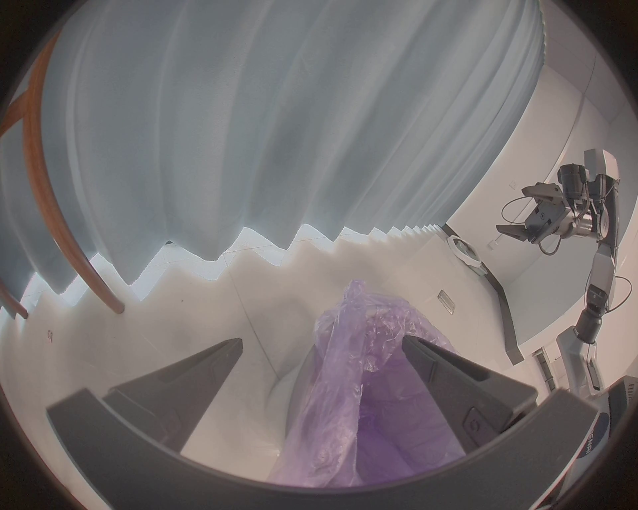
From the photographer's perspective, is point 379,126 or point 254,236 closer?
point 379,126

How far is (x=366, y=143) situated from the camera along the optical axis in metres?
0.402

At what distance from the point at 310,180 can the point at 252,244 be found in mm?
253

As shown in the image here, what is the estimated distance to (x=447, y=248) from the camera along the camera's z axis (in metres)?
1.324

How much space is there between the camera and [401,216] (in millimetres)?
848

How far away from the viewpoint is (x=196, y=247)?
32.2cm

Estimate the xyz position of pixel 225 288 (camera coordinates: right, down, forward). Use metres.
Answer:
(-0.216, 0.075, 0.362)

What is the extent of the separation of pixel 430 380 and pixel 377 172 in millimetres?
504

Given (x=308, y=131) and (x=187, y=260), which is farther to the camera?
(x=187, y=260)

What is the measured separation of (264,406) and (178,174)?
42.7 cm

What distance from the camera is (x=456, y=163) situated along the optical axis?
0.702 metres

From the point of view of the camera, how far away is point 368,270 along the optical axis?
0.663m

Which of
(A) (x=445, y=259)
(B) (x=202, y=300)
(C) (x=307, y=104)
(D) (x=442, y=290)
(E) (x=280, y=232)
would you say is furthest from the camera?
(A) (x=445, y=259)

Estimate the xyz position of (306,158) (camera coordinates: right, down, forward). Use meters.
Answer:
(-0.026, -0.204, 0.332)

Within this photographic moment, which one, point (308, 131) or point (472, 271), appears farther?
point (472, 271)

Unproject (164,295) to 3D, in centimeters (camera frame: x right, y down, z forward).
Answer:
(-32.6, 8.3, 28.3)

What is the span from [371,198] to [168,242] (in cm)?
62.9

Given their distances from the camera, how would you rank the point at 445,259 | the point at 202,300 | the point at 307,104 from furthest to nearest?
the point at 445,259
the point at 202,300
the point at 307,104

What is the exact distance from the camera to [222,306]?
33.1 centimetres

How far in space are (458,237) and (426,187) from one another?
4.070 feet

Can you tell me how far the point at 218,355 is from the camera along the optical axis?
0.069 m

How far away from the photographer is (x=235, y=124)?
21.4cm

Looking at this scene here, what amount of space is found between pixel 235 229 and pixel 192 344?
0.873 ft
